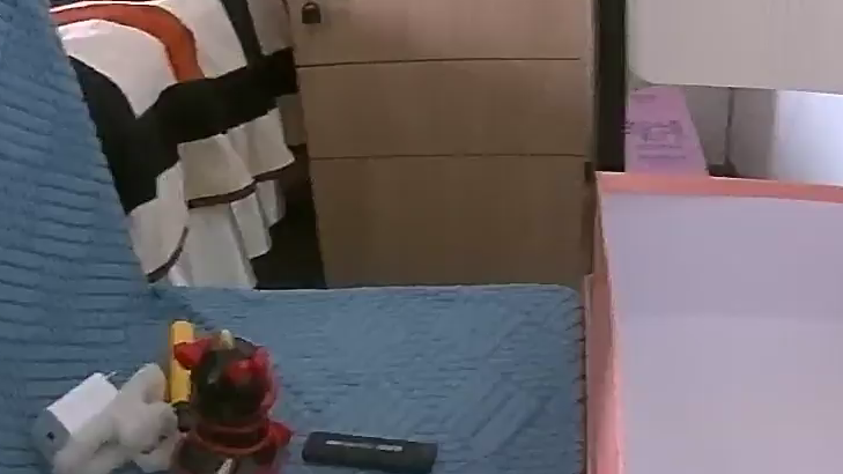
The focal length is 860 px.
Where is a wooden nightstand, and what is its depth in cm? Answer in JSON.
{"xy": [437, 108], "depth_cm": 116.0}
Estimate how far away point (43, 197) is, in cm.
60.2
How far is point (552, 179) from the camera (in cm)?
120.1
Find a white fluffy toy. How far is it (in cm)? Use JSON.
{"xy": [119, 443], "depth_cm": 56.7}
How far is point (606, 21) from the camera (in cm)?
54.0
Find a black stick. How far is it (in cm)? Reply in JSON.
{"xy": [370, 451], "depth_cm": 54.1}
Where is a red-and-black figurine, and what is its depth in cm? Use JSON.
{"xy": [231, 414], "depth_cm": 53.3}
